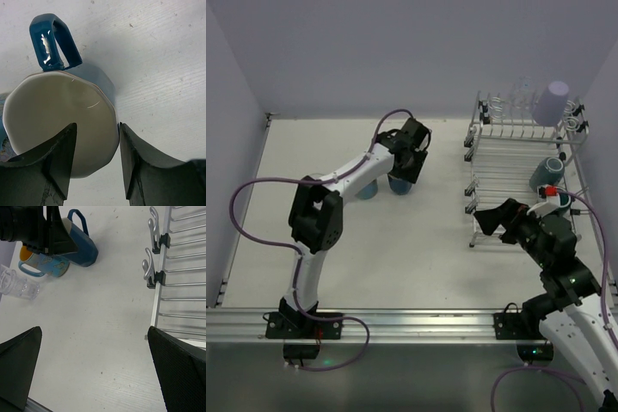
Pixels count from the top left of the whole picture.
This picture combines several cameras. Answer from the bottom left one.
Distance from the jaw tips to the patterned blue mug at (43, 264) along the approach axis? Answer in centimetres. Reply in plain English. The along-axis distance from the fingertips to the patterned blue mug at (43, 264) works out to 30.7 centimetres.
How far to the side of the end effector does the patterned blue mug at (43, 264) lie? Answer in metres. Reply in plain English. The TCP must translate sideways to align with the patterned blue mug at (43, 264), by 0.136 metres left.
